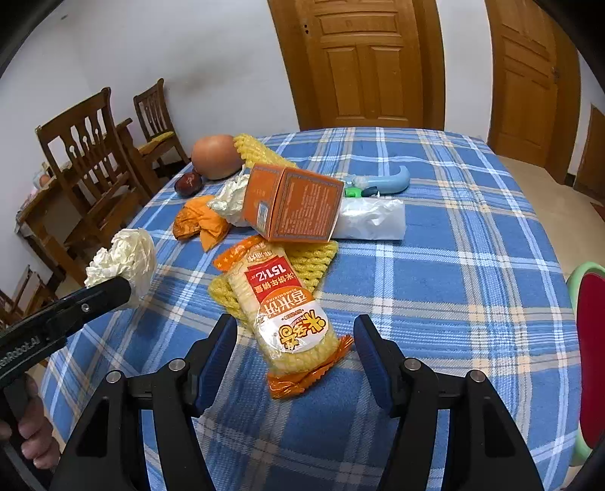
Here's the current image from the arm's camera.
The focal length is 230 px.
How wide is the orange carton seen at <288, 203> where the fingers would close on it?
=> Around 4.3 cm.
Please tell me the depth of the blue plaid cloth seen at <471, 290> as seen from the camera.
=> Around 12.6 cm.
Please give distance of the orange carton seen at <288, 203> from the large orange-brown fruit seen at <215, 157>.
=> Around 20.0 cm.
